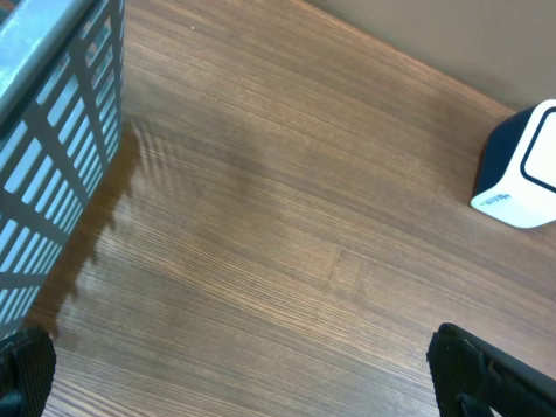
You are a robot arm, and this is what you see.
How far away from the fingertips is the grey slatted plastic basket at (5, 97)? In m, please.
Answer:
0.095
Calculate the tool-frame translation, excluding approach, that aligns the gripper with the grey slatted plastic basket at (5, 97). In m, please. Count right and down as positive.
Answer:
-0.067, -0.054
